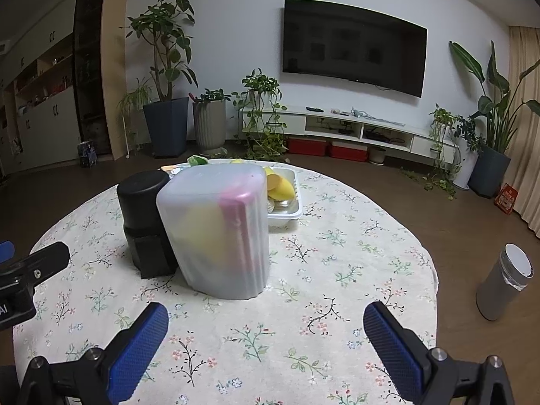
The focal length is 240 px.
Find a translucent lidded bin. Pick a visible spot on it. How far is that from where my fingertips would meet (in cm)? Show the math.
Where the fingertips would meet: pixel (266, 302), depth ≈ 12.9 cm
Translucent lidded bin: pixel (221, 235), depth ≈ 20.9 cm
Ahead = object depth − fingertip depth = 20.9 − 12.9 = 8.0 cm
Right of the fingertips ≈ -3.9 cm
Down from the fingertips ≈ -3.8 cm
Straight-line distance = √(ahead² + right² + down²) = √(8.0² + (-3.9)² + (-3.8)²) = 9.7 cm
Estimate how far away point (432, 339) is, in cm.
20.2
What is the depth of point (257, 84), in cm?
159.1
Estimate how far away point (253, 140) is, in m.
1.866
